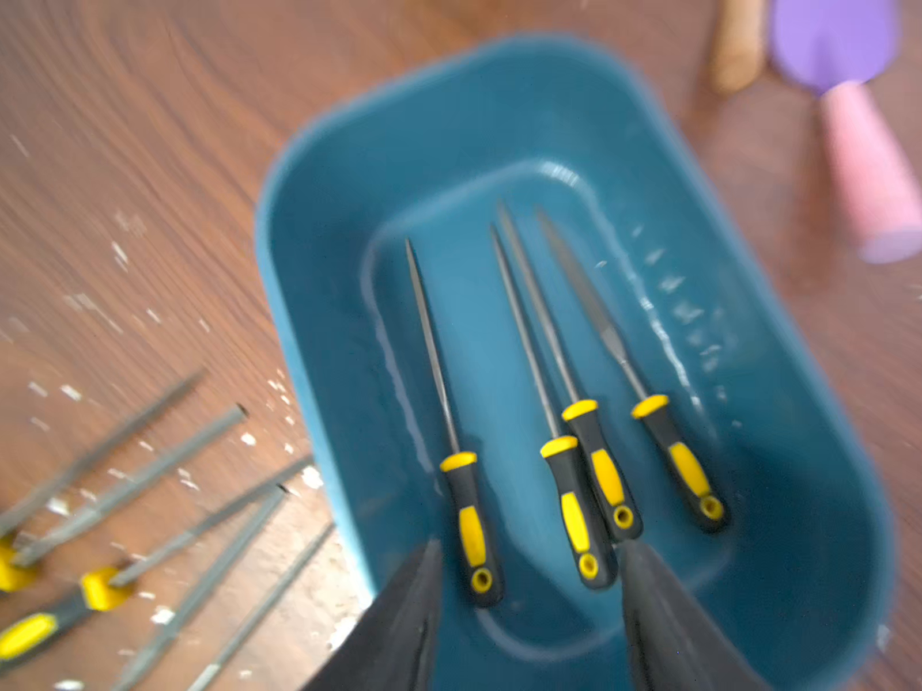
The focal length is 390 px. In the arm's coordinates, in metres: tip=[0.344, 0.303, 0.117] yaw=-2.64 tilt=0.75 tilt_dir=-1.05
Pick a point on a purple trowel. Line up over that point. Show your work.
Purple trowel: at (832, 39)
Where the gripper would land: (520, 521)
Gap right in the picture ≈ 0.193 m
Gap up in the picture ≈ 0.264 m
Picture right, in the arm's axes = (cos(yaw), sin(yaw)) = (cos(-2.64), sin(-2.64)) = (-0.877, -0.481)
Picture up, in the arm's axes = (-sin(yaw), cos(yaw)) = (0.481, -0.877)
Move = gap right · picture right + gap up · picture up = 0.193 · (-0.877, -0.481) + 0.264 · (0.481, -0.877) = (-0.042, -0.324) m
New position = tip + move = (0.344, 0.303) + (-0.042, -0.324) = (0.302, -0.021) m
Length of the move = √((-0.042)² + (-0.324)²) = 0.327 m
Already lined up (within 0.02 m)? 0.327 ≥ 0.02, so no
